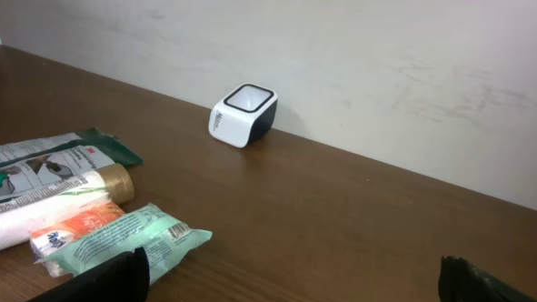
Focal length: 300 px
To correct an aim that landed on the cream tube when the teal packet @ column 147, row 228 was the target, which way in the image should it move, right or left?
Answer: Right.
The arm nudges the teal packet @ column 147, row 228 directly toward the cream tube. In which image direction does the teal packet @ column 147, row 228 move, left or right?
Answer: Left.
